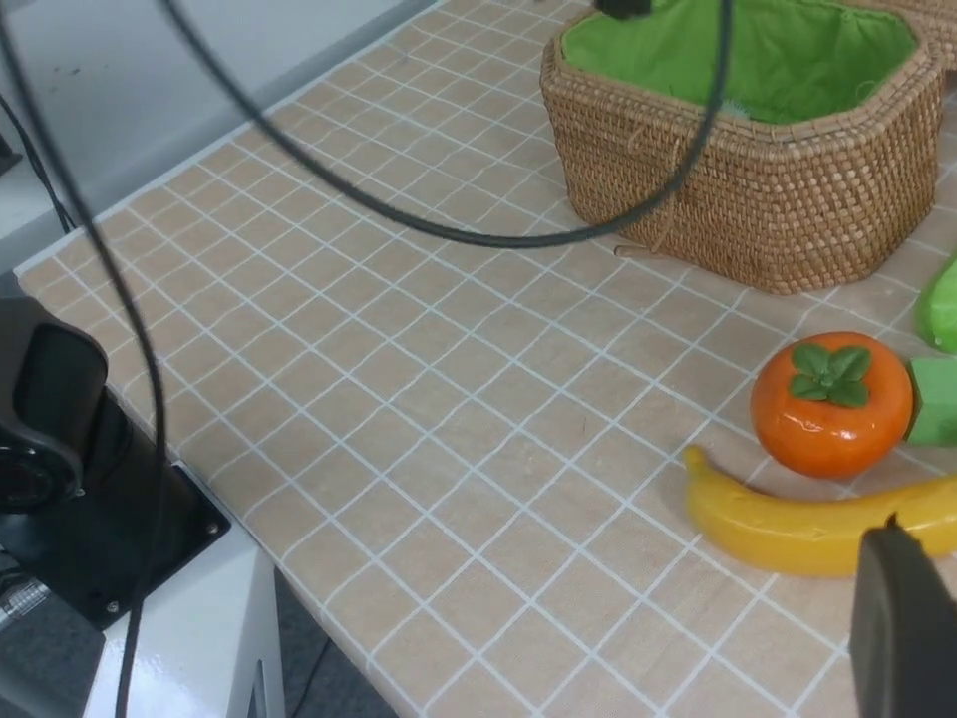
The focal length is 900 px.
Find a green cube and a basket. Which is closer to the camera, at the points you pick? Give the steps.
Green cube: at (947, 392), depth ≈ 49.4 cm
Basket: at (805, 197), depth ≈ 54.9 cm
Comparison: 49.4 < 54.9
Answer: green cube
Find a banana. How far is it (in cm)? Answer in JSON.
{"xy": [792, 537], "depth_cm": 46.1}
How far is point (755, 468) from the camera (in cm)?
52.9
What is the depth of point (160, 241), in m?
0.837
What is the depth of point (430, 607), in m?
0.510
